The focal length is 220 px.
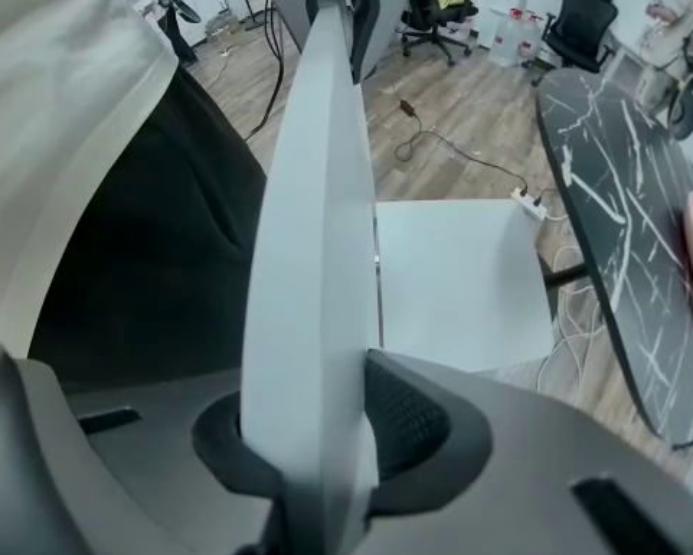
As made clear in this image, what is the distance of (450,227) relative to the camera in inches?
17.60

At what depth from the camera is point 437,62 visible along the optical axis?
119.0 centimetres

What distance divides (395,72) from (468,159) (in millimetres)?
974

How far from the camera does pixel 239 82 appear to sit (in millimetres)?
1423

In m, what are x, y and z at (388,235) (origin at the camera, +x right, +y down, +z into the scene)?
(0.087, -0.086, 0.444)

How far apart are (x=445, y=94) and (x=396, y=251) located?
4.768 feet

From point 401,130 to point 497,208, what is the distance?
89.0 centimetres

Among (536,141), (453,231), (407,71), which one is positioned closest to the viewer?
(453,231)

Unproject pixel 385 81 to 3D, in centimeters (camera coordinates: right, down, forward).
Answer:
(28.1, -137.7, 117.4)

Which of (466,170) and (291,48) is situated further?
(291,48)

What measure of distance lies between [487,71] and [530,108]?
1.738 ft

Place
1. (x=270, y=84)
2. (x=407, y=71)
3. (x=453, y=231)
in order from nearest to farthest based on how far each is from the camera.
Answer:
(x=453, y=231), (x=407, y=71), (x=270, y=84)

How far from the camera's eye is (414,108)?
107.8 cm

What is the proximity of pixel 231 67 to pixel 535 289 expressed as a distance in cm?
306.0

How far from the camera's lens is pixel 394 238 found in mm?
442

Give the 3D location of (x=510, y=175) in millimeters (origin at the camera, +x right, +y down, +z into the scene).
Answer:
(872, -514, 910)

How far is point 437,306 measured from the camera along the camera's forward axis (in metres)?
0.403

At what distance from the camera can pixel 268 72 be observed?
4.595 feet

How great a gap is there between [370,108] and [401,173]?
0.562 metres

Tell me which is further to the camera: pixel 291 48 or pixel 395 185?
pixel 291 48

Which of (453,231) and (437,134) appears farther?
(437,134)

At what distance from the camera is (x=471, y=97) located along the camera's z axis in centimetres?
106.6

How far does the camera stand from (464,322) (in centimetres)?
39.2
